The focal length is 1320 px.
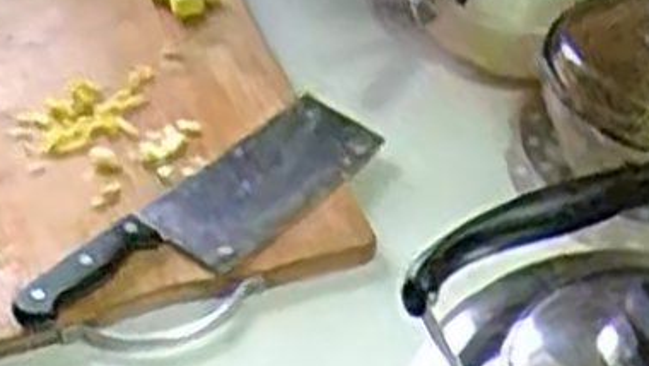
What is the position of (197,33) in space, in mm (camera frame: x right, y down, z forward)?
(-104, -122, 1089)

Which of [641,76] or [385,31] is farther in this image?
[385,31]

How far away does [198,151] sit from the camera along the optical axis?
0.981 metres

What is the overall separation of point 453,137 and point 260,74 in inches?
7.94

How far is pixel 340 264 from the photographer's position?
90.4 cm

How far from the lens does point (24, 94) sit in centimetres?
101.2

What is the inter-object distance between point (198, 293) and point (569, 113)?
0.921ft

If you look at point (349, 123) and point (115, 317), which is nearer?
point (115, 317)

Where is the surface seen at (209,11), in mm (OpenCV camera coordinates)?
(-95, -142, 1103)

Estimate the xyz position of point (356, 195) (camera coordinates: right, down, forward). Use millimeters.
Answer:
(23, 9, 938)

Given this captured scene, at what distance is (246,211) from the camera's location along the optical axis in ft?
3.038

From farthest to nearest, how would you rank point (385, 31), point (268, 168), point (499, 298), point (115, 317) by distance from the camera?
point (385, 31), point (268, 168), point (115, 317), point (499, 298)

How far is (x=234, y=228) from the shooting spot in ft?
3.004

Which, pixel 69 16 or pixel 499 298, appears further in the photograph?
pixel 69 16

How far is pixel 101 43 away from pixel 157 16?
0.168ft

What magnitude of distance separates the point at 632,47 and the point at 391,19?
24.8cm

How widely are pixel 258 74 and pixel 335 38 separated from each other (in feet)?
0.230

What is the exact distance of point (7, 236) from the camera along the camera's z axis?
904 mm

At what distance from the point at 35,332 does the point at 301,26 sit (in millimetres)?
377

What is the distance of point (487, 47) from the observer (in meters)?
0.992

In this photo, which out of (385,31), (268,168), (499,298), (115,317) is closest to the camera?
(499,298)

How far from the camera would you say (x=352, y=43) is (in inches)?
42.64
